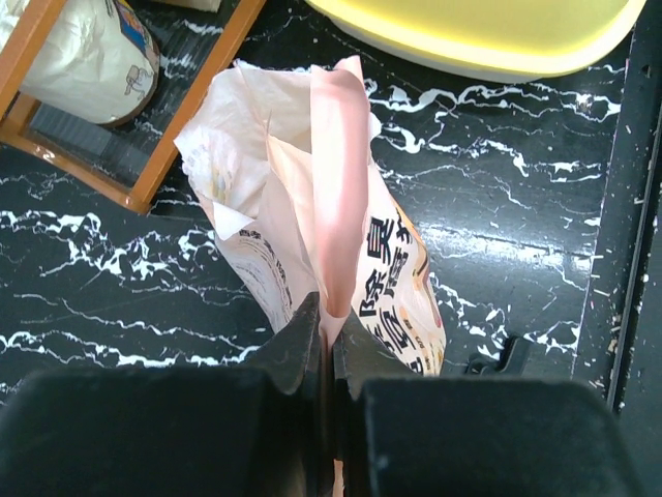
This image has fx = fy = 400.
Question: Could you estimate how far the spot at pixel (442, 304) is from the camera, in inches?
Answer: 14.9 inches

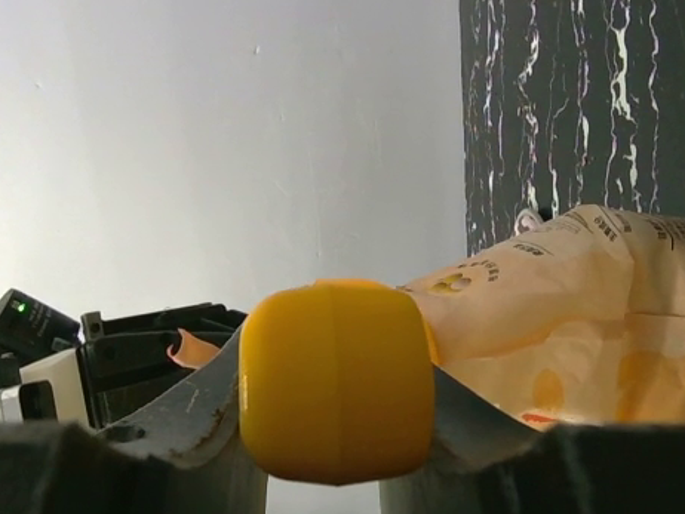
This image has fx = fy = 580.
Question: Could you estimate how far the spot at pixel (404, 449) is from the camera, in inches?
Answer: 3.0 inches

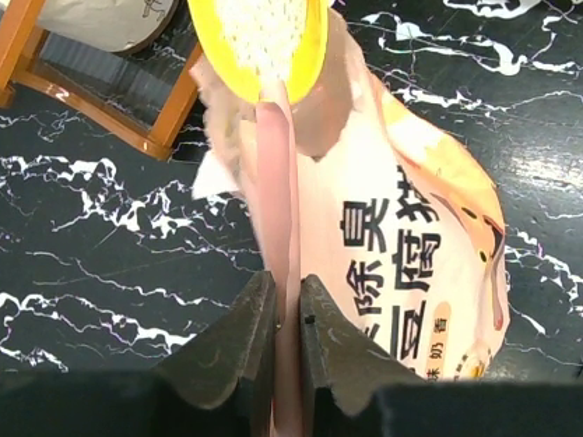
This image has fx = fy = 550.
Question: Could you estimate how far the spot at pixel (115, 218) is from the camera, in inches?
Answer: 19.3 inches

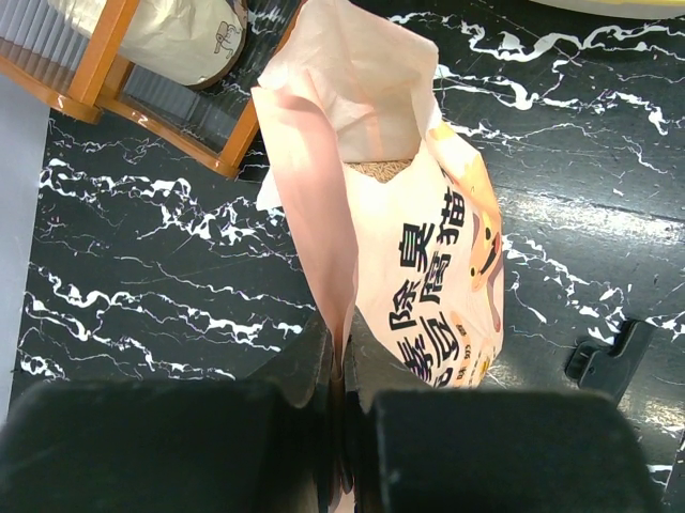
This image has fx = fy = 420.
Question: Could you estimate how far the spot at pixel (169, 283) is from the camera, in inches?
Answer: 18.1 inches

